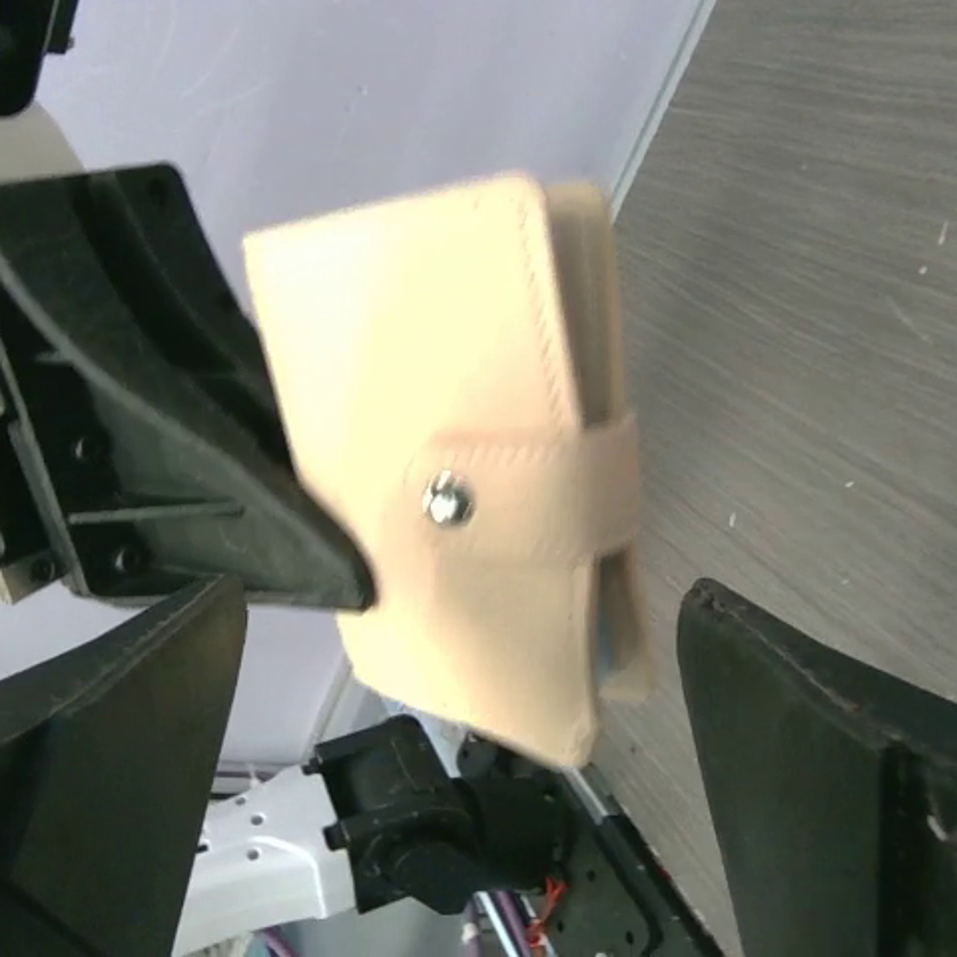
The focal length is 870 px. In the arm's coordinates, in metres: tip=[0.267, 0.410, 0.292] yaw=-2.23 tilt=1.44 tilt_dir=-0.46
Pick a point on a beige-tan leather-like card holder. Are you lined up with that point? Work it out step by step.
Beige-tan leather-like card holder: pixel (437, 294)
Spot straight below the gripper: (506, 605)
Gap right in the image ≈ 0.022 m (as if seen from straight overhead; perspective puts the point's pixel left of the landing spot)
Gap up in the image ≈ 0.042 m
Image right, in the arm's axes = (cos(yaw), sin(yaw)) = (cos(-2.23), sin(-2.23)) = (-0.612, -0.790)
Image up, in the arm's axes = (-sin(yaw), cos(yaw)) = (0.790, -0.612)
Move = gap right · image right + gap up · image up = 0.022 · (-0.612, -0.790) + 0.042 · (0.790, -0.612) = (0.020, -0.043) m
New position = tip + move = (0.267, 0.410) + (0.020, -0.043) = (0.287, 0.367) m
Length of the move = √(0.020² + (-0.043)²) = 0.047 m
Lined up (within 0.02 m)? 0.047 ≥ 0.02, so no
